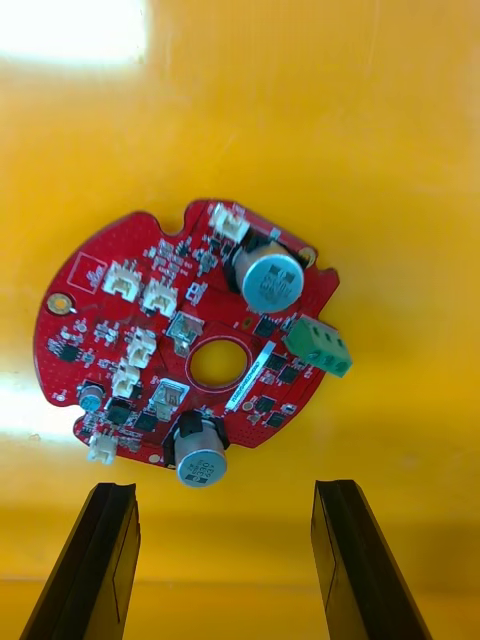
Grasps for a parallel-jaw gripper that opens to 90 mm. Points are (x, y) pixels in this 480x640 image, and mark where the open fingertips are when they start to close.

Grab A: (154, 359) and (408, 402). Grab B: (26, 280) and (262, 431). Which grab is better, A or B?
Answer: B

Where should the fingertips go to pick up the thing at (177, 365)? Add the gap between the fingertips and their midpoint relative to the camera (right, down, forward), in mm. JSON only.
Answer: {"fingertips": [[80, 217], [261, 430]], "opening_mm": 90, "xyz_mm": [-15, 8, 122]}

